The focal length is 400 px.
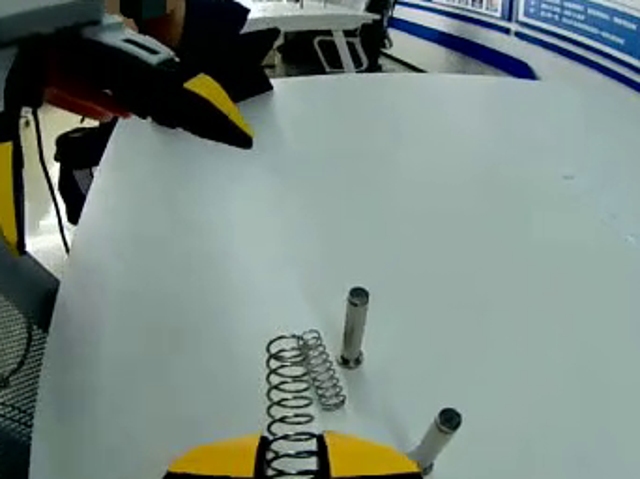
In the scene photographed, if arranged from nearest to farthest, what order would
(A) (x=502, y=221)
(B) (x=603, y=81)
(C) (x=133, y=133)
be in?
(A) (x=502, y=221)
(C) (x=133, y=133)
(B) (x=603, y=81)

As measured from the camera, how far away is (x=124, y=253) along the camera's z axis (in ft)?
1.039

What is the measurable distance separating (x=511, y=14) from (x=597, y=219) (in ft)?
8.900

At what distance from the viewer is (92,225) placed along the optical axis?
34.9cm

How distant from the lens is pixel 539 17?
204.7 centimetres

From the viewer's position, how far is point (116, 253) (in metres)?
0.316

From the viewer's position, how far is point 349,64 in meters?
2.091

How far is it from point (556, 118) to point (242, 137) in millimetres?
725

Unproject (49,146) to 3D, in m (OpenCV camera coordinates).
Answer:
(-2.040, -0.726, 2.440)

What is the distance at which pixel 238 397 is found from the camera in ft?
0.709

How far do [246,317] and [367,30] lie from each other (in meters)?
2.472

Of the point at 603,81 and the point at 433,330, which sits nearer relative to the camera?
the point at 433,330

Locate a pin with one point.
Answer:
[354,326]

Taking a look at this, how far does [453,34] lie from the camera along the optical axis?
9.830 feet

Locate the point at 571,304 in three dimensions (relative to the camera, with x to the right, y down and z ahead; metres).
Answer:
(0.210, 0.052, 0.278)

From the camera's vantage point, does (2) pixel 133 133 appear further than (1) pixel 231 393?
Yes

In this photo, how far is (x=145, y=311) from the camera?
0.870 ft
